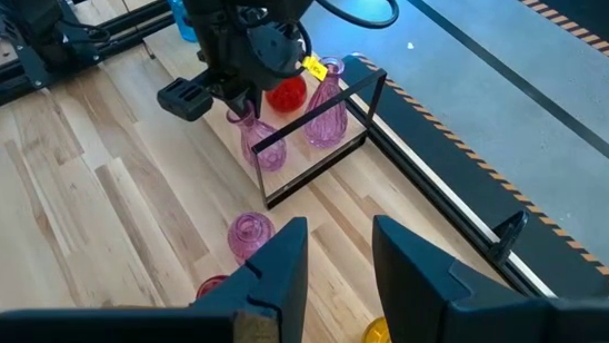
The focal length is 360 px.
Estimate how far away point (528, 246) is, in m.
1.403
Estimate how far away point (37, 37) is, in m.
0.581
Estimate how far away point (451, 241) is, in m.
0.543
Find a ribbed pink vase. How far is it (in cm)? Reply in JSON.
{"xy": [251, 231], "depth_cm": 42.6}
